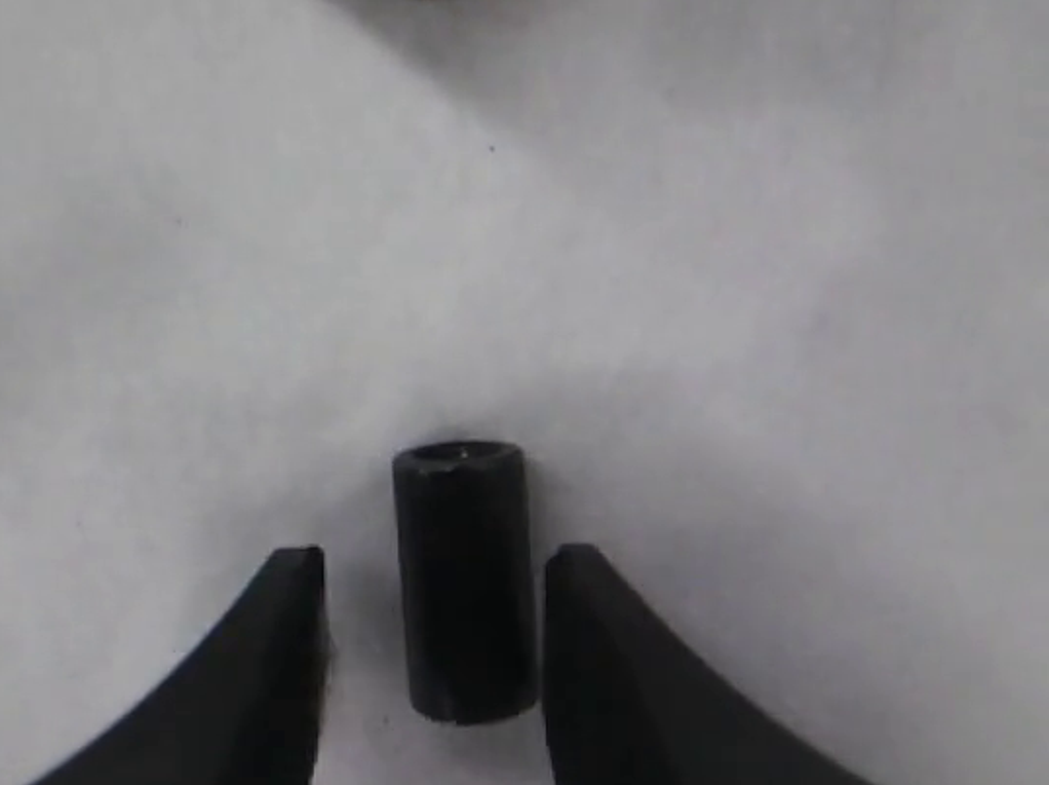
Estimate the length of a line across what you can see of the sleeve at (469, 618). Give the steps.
True size ~ 3.7 cm
Opposite edges: (456, 440), (478, 724)
Size in pixels = sqrt((478 - 456)**2 + (724 - 440)**2) = 285 px
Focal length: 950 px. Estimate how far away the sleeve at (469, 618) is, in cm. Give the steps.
Depth = focal length * true size / size in pixels = 950 * 3.7 / 285 = 12.3 cm
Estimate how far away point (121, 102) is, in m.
0.134
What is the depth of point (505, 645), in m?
0.124
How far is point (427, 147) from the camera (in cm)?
13.5
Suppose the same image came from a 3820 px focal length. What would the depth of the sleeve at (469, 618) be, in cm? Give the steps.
Depth = focal length * true size / size in pixels = 3820 * 3.7 / 285 = 49.6 cm
